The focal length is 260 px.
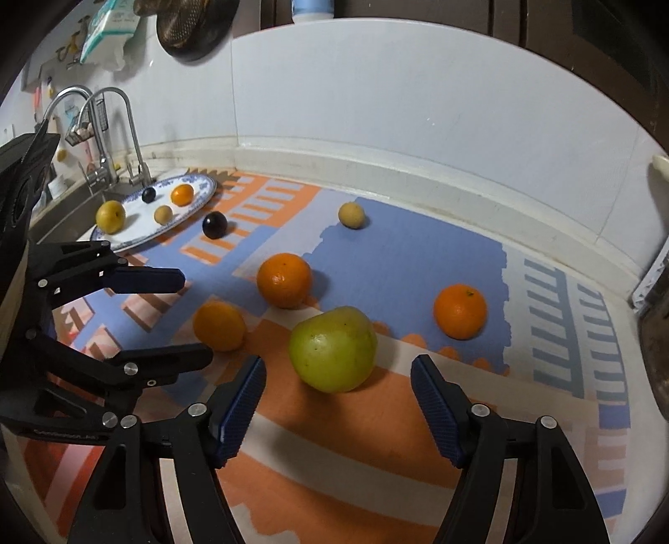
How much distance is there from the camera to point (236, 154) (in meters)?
0.377

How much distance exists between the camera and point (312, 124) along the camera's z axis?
31.0 centimetres

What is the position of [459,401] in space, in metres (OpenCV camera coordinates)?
(0.043, 0.040, 0.078)

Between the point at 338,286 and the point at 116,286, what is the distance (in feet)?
0.555

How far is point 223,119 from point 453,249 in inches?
16.72

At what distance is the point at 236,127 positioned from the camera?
355 millimetres

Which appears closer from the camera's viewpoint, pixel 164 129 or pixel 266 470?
pixel 266 470

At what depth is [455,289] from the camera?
172 millimetres

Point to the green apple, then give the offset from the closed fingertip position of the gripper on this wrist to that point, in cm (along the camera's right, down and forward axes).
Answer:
(332, 348), offset (-0.4, -0.7, -0.6)

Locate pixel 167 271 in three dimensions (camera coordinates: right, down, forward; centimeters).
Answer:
(-11.4, -1.1, 14.5)

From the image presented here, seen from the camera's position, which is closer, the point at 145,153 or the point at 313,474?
the point at 313,474

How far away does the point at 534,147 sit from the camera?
204 millimetres

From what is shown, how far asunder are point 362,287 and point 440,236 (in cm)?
12.1

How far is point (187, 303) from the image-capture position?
0.190 meters

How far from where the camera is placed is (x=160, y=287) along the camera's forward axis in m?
0.145

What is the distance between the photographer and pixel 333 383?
0.414 feet

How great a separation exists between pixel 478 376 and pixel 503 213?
221 millimetres

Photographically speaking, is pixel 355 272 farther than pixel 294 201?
No
